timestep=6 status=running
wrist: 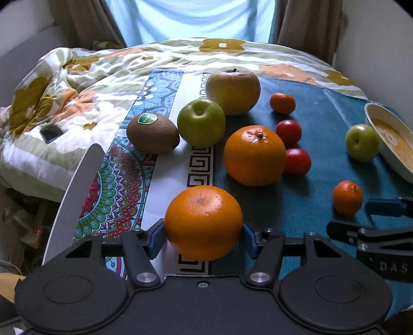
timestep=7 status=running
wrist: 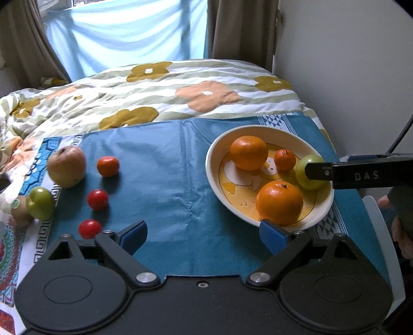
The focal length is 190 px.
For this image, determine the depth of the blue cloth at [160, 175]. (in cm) 29.4 cm
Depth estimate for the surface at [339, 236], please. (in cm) 8.3 cm
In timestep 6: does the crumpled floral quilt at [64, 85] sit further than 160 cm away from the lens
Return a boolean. False
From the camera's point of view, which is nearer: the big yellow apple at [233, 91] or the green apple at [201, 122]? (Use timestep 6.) The green apple
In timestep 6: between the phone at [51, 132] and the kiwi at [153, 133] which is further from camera The phone
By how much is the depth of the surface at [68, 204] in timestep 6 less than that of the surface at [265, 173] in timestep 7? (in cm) 15.4 cm
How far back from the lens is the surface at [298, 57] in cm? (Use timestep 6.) 88.1 cm
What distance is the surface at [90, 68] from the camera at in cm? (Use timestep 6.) 78.2 cm
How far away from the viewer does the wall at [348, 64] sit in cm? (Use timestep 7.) 57.9 cm
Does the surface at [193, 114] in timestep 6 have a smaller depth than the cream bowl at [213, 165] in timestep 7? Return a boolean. True
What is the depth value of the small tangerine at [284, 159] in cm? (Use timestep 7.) 28.0 cm
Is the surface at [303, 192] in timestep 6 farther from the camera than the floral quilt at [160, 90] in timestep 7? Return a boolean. False
